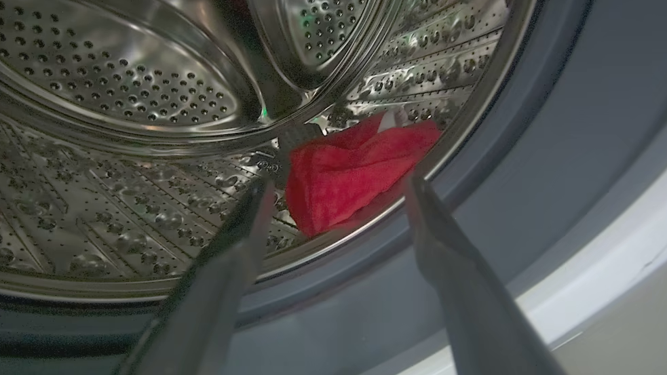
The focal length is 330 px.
Question: Please determine how far apart the spot at (x=414, y=341) and the red garment at (x=348, y=163) are. In millimetres, please. Leave out the unit.
Answer: 145

Question: Please determine how far apart the spot at (x=264, y=325) and the spot at (x=366, y=157) are. In millimetres, please. Leave out the unit.
Answer: 144

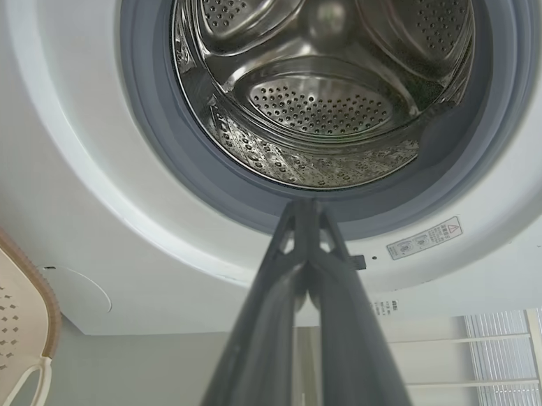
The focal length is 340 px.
Question: Please determine how far apart the spot at (x=33, y=384) and the perforated steel drum at (x=322, y=86) are. In millimetres, please. Leave out the unit.
Answer: 614

Question: Please determine how far apart the spot at (x=13, y=220) and the spot at (x=237, y=234) are. In millimetres, please. Leave out the unit.
Answer: 265

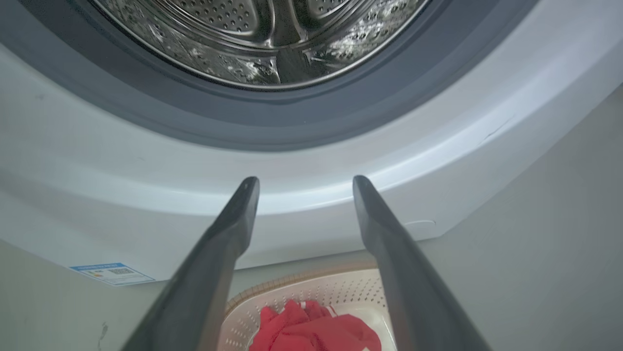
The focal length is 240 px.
Question: Please determine how far apart the steel drum at (x=253, y=39) and the spot at (x=421, y=184) are. In millimetres, please. Leave out the unit.
Answer: 446

Question: Please determine how far apart the spot at (x=125, y=42) and the spot at (x=296, y=134) are. In millimetres, please. Leave out the unit.
Answer: 161

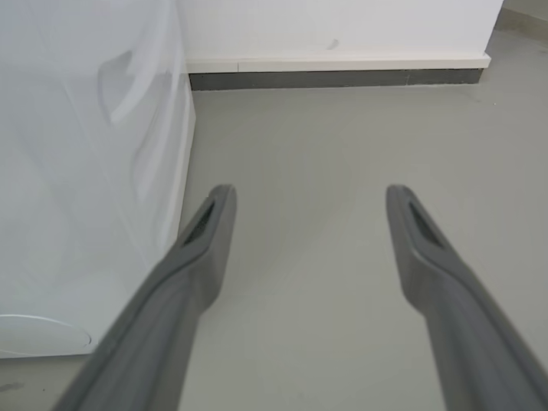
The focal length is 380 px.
Question: Please determine how far apart the spot at (x=29, y=341) and the spot at (x=235, y=152) are. In millimetres, please. Leave out the unit.
Answer: 436

Question: Please determine how far apart the spot at (x=42, y=43) and the washing machine at (x=7, y=133) are. In millimetres, please. Leave out the unit.
Answer: 58

